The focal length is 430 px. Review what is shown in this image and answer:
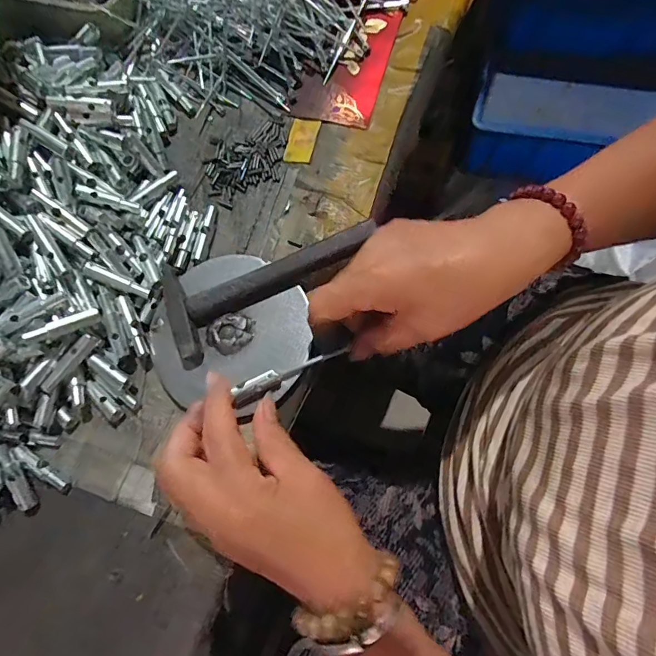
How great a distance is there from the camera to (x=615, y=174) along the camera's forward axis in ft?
0.953

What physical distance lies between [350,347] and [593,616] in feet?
0.649

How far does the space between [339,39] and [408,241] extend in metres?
0.253

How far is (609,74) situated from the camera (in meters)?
0.985

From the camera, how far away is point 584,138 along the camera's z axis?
2.274ft

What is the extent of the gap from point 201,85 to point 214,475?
1.166ft

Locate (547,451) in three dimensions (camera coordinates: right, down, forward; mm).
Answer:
(137, 77, 270)

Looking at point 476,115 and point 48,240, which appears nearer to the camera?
point 48,240

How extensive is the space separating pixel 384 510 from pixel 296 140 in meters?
0.348

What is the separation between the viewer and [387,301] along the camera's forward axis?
26.2 centimetres

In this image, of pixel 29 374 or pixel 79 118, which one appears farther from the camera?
pixel 79 118

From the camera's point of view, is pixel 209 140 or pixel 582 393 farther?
pixel 209 140

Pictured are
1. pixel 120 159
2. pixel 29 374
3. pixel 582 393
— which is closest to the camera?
pixel 582 393

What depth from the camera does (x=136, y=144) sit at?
0.364 m

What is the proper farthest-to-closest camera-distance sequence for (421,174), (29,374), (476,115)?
(421,174)
(476,115)
(29,374)

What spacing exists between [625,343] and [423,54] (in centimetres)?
30.9

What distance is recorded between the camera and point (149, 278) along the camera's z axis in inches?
13.51

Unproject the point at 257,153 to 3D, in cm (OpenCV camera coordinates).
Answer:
(-6.3, -15.5, 38.5)

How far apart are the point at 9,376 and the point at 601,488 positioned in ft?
1.291

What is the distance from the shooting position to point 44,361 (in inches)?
12.61

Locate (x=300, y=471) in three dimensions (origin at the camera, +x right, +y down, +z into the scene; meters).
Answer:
(-0.017, 0.089, 0.269)

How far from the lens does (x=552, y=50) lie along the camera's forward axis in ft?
3.109

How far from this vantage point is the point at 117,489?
1.056 ft
